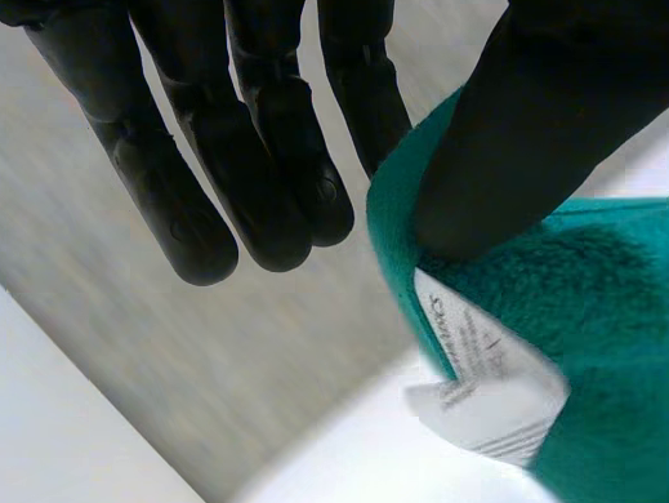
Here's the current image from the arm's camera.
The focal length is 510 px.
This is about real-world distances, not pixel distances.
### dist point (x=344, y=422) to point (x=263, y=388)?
12.2 centimeters

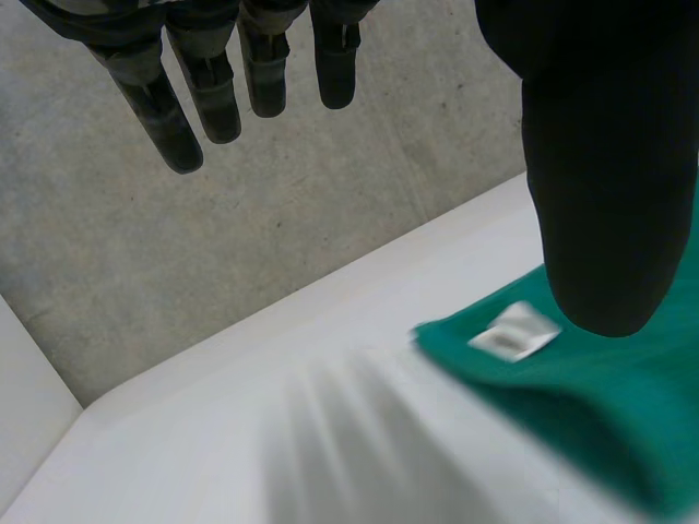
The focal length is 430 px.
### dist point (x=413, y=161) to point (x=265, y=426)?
46.1 centimeters

